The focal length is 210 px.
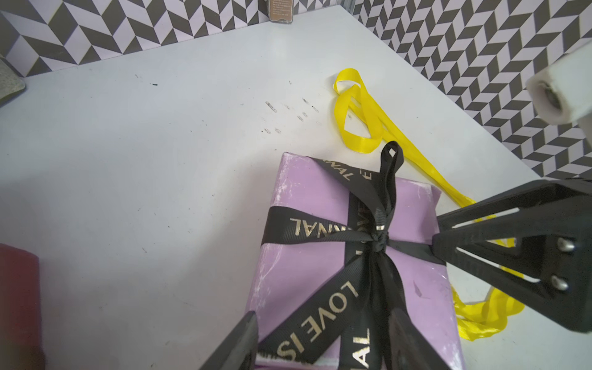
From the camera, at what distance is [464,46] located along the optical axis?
1.321 ft

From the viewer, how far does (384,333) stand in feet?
0.386

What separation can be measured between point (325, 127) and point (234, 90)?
0.474 ft

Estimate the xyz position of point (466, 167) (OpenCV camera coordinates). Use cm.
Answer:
(25.3, -4.2, 33.7)

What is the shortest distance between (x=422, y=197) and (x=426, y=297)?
0.244 ft

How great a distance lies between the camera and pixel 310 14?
453 mm

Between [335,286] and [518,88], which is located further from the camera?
[518,88]

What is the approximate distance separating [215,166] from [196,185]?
0.030 metres

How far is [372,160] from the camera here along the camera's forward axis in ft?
0.974

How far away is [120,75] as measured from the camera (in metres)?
0.274

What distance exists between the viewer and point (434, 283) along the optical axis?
5.68 inches

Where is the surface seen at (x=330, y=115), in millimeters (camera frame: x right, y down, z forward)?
(33, -115, 321)

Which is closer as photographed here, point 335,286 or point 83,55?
point 335,286

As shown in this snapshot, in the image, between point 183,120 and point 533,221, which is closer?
point 533,221

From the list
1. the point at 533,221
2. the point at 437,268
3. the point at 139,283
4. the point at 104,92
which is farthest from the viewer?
the point at 104,92

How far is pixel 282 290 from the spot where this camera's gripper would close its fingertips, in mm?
32

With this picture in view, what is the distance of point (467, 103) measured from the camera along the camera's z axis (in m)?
0.446

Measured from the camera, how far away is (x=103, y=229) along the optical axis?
0.612 ft

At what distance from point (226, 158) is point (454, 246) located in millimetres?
236

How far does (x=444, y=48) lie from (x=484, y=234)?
1.511 ft

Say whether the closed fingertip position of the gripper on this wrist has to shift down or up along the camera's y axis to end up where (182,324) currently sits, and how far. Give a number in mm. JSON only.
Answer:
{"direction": "down", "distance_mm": 48}

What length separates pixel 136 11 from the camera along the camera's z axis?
26.9cm

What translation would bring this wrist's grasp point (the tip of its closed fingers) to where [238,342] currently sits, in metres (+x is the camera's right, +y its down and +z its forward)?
(-0.025, -0.002, -0.023)

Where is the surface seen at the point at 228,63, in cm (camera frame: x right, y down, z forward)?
(-12.9, -19.5, 32.7)

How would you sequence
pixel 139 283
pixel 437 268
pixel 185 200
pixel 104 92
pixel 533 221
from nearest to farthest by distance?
pixel 533 221 → pixel 437 268 → pixel 139 283 → pixel 185 200 → pixel 104 92

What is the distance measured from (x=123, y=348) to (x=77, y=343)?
0.030 meters

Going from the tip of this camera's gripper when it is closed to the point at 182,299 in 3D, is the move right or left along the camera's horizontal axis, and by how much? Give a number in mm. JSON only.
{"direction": "left", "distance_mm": 108}
